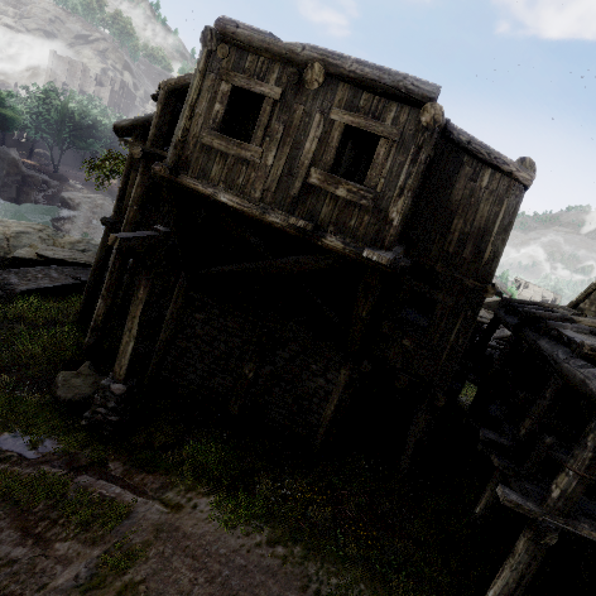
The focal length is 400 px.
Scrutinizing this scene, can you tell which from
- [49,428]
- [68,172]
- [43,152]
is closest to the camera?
[49,428]

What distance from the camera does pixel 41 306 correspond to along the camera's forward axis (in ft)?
52.0

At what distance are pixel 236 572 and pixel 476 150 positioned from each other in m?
9.45

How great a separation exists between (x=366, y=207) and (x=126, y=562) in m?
6.94

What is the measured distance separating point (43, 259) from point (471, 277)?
22.8 meters

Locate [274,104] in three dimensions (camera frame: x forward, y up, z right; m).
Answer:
(7.71, 3.68, -0.38)

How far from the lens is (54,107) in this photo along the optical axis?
58609mm

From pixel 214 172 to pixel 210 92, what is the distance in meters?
1.50

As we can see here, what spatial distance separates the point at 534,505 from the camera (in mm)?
6336

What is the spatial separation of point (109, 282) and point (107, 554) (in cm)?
744

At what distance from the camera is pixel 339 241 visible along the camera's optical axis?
7477 millimetres

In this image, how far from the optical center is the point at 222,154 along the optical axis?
812cm

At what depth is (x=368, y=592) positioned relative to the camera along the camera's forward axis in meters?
6.86

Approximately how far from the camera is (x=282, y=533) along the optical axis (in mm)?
7752

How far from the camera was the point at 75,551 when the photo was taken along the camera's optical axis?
6490 millimetres

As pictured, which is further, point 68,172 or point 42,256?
point 68,172

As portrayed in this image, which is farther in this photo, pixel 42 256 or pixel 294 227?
pixel 42 256

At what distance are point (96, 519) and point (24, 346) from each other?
738cm

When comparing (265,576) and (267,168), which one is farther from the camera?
(267,168)

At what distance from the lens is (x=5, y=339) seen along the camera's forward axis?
1288cm

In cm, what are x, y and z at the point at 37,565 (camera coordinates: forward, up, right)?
(617, -378, -364)

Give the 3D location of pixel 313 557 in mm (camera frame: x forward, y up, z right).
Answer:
(7379, -4713, 339)

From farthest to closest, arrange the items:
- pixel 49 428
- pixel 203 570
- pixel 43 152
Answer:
pixel 43 152
pixel 49 428
pixel 203 570
